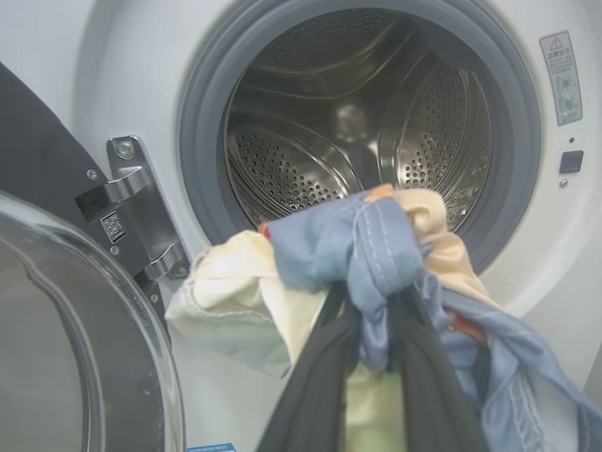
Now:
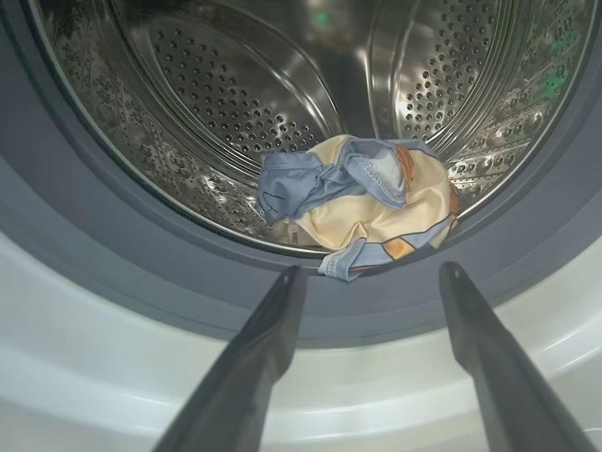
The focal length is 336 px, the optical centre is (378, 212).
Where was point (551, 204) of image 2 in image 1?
[476, 231]
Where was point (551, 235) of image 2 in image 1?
[473, 247]
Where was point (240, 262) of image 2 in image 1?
hidden
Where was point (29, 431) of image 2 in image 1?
[212, 351]
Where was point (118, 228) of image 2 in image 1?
hidden
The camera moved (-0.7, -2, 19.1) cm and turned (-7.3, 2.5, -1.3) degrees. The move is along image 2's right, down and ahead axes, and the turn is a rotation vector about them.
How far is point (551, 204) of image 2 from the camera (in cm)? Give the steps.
Same point in image 1: (476, 231)
Lens distortion: small
Without the rotation = (476, 231) rotated by (7.3, -2.5, 1.3) degrees = (460, 190)
Disparity in x = 460 - 551 = -91 px
Pixels from centre = 460 - 378 = 82 px
Depth = (focal length * move right - pixels from centre * move ahead) / disparity = (336 * (-0.7) - 82 * 19.1) / (-91) = (-235.2 - 1566.2) / (-91) = -1801.4 / (-91) = 19.8 cm
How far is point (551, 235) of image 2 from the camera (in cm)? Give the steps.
Same point in image 1: (473, 247)
Lens distortion: small
Without the rotation = (473, 247) rotated by (7.3, -2.5, 1.3) degrees = (457, 206)
Disparity in x = 457 - 551 = -94 px
Pixels from centre = 457 - 378 = 79 px
Depth = (focal length * move right - pixels from centre * move ahead) / disparity = (336 * (-0.7) - 79 * 19.1) / (-94) = (-235.2 - 1508.9) / (-94) = -1744.1 / (-94) = 18.6 cm
